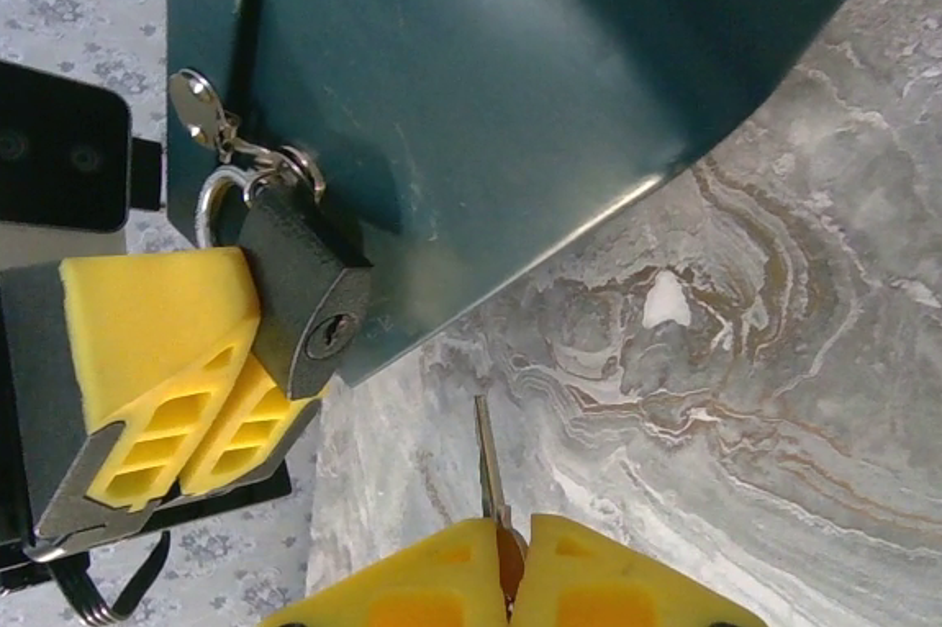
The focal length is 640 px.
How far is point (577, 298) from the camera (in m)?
0.242
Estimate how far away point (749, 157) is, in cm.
17.1
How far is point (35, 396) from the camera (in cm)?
12.6
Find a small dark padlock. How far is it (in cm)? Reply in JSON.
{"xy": [308, 272], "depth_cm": 11.3}
